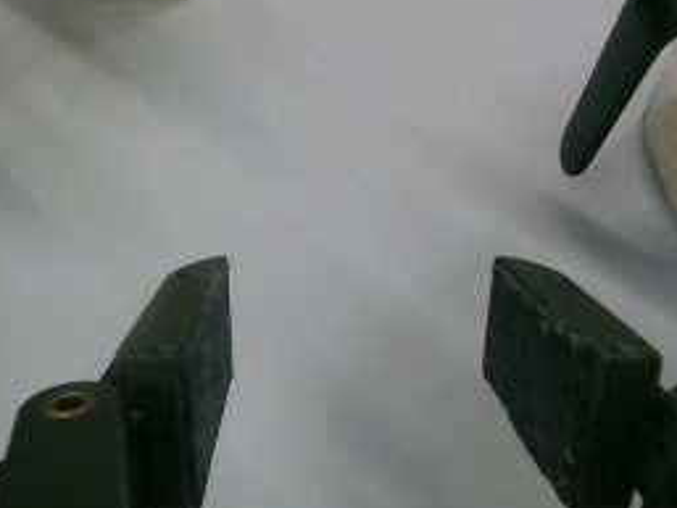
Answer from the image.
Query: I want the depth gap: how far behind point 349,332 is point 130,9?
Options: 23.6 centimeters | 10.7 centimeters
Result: 10.7 centimeters
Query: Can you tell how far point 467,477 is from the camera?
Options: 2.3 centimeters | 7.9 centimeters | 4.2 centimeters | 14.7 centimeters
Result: 14.7 centimeters
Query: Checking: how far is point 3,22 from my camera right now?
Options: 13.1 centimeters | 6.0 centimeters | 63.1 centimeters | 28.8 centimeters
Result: 28.8 centimeters
